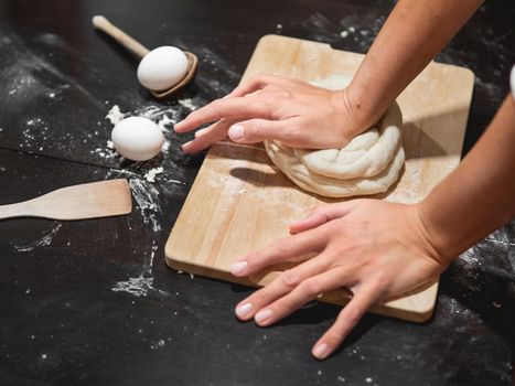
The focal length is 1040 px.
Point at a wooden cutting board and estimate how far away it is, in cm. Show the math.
Pixel: (274, 201)
Edge pixels: (165, 249), (472, 88)
Span in the image = √((472 − 165)² + (249 − 88)²) = 347 px
Physical span ≈ 35.6 cm
Depth = focal length × physical span ÷ span in the image = 1040 × 35.6 ÷ 347 = 106.7 cm
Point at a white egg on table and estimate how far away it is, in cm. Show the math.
Pixel: (137, 138)
Edge pixels: (111, 132), (162, 143)
Span in the image = √((162 − 111)² + (143 − 132)²) = 52 px
Physical span ≈ 5.4 cm
Depth = focal length × physical span ÷ span in the image = 1040 × 5.4 ÷ 52 = 108.0 cm
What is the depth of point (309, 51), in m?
1.20
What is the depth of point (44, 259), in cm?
103.5
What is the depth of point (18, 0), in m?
1.33
